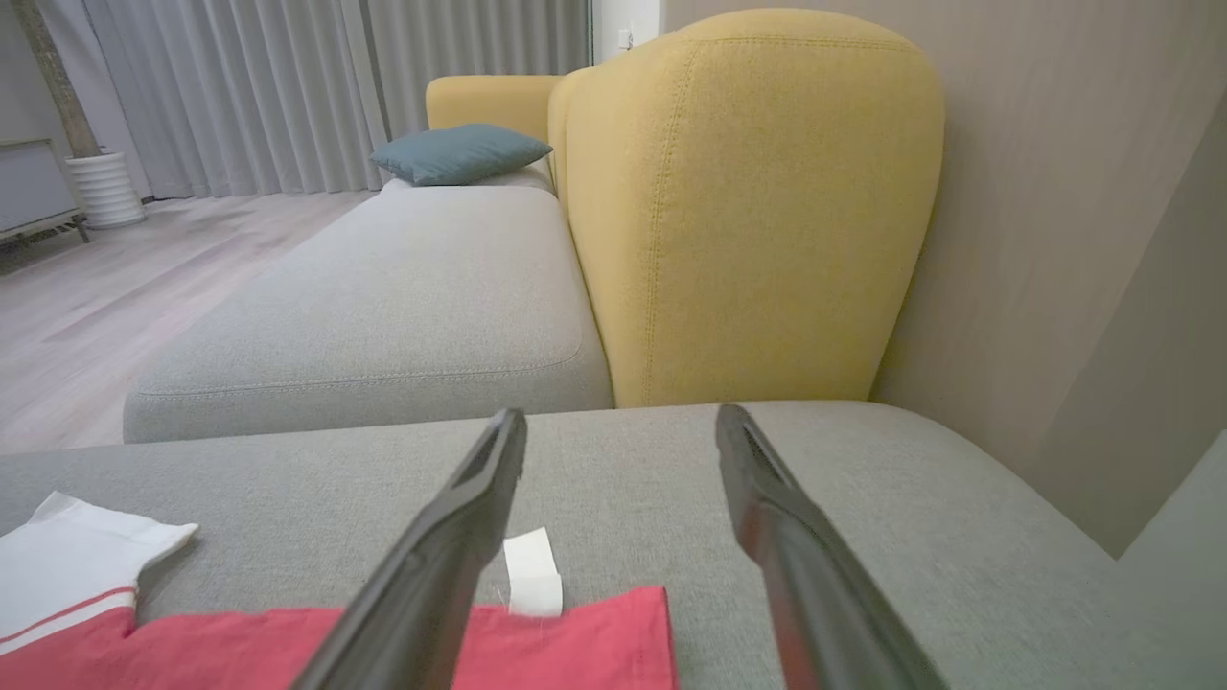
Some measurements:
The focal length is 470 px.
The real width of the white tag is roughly one inch.
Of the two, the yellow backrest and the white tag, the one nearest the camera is the white tag.
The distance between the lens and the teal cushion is fifty-eight inches.
